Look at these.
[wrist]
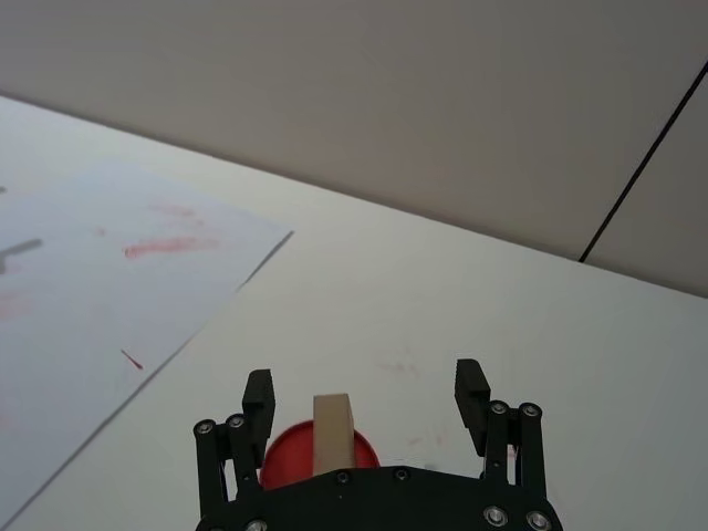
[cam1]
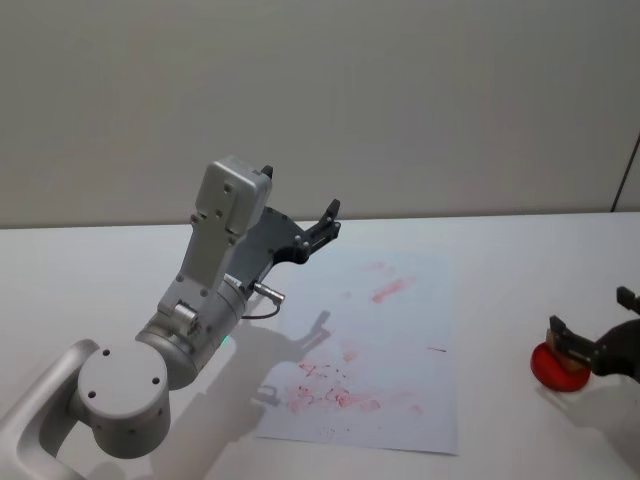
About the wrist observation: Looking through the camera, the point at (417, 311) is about 35.0 cm away.
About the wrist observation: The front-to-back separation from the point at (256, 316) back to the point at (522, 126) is 6.2 cm.
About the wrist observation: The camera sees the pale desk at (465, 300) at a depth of 36.6 cm.
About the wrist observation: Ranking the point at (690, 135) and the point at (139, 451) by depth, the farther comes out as the point at (690, 135).
